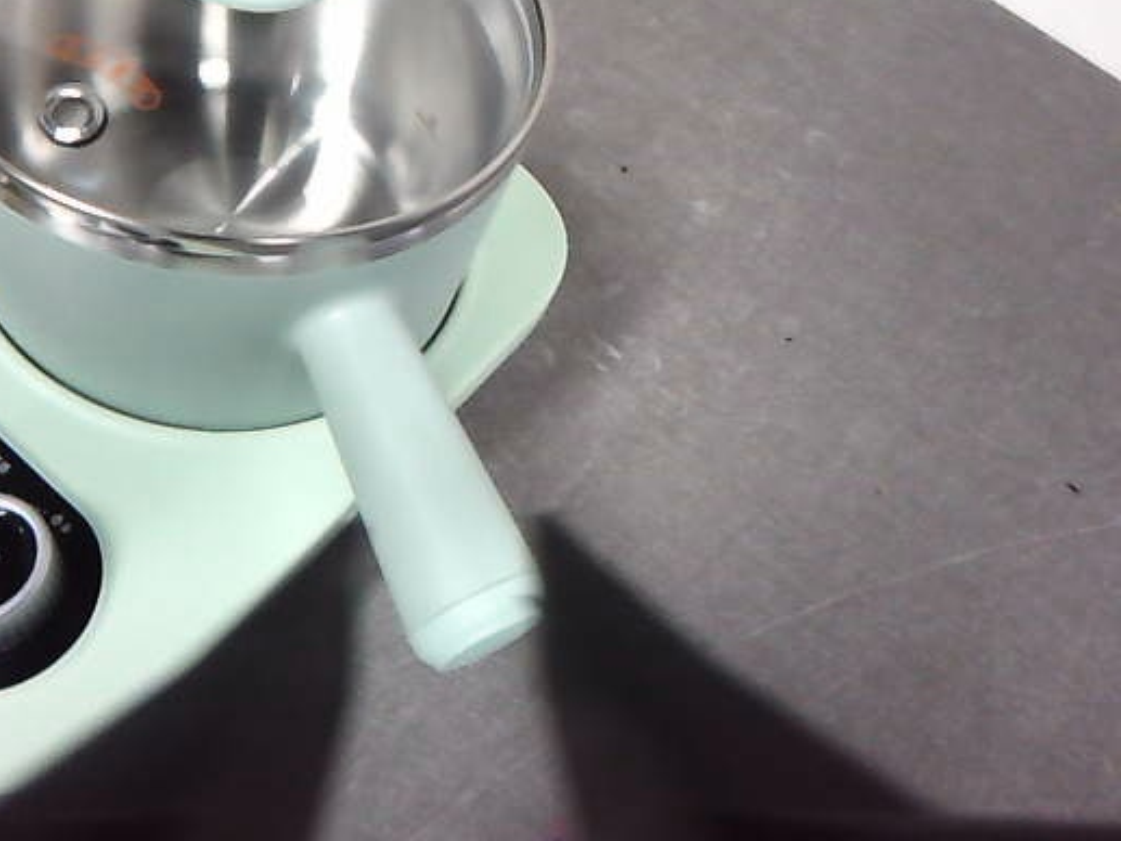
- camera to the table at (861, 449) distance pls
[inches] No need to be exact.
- 15 inches.
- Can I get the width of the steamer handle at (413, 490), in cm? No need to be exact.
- 3 centimeters.
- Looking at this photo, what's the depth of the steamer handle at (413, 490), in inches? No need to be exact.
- 8 inches.
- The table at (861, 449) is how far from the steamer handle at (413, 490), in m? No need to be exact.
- 0.25 meters.
